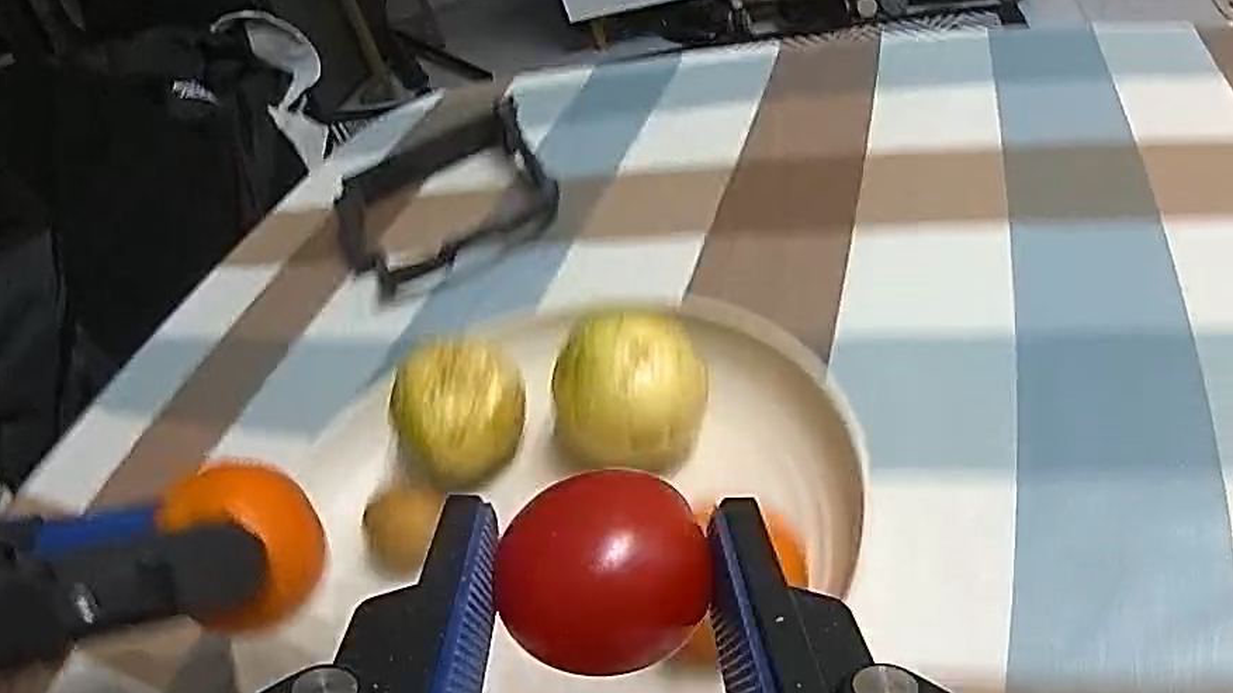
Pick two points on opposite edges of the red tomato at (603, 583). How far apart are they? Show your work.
True size ≈ 2.9 cm
Opposite edges: (603, 470), (603, 674)
Size in the image = 674 − 470 = 204 px
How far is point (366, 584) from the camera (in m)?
0.27
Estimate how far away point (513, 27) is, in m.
2.15
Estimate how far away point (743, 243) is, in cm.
36.5
